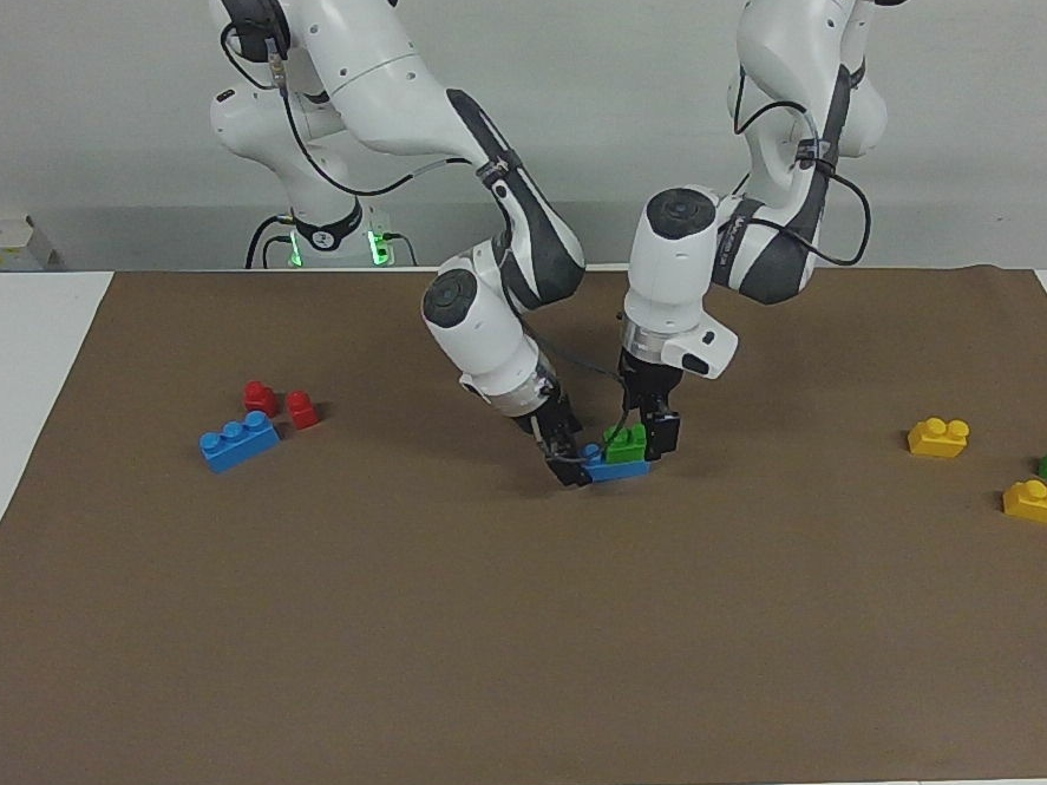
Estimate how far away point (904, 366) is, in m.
1.13
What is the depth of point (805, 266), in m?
0.77
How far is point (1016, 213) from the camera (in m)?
2.01
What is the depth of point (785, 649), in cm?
87.6
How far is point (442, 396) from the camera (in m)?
1.08
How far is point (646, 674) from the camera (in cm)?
85.4
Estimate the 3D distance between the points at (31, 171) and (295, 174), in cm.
104.6
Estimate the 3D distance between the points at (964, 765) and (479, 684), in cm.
54.8
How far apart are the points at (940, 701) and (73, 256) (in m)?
2.22
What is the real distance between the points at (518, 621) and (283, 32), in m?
0.72
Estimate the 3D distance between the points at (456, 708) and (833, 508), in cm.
55.5
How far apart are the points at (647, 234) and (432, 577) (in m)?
0.50
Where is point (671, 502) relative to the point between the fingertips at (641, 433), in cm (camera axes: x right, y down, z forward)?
4.2, 9.4, 1.1
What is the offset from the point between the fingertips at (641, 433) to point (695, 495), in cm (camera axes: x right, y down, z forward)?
7.7, 8.5, 2.0
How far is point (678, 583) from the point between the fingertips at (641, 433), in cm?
20.1
